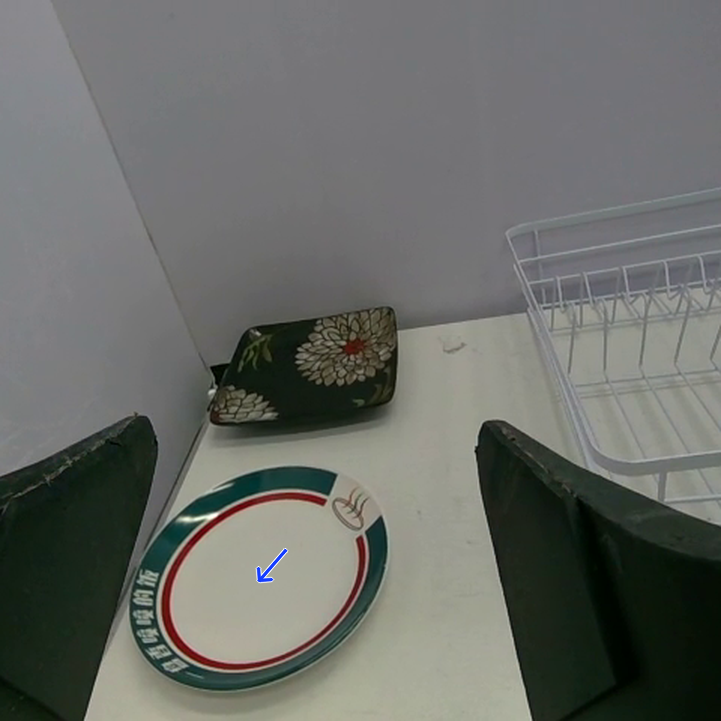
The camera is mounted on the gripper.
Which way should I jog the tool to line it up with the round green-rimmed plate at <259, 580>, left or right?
Left

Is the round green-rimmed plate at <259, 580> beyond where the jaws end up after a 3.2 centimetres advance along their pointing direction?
Yes

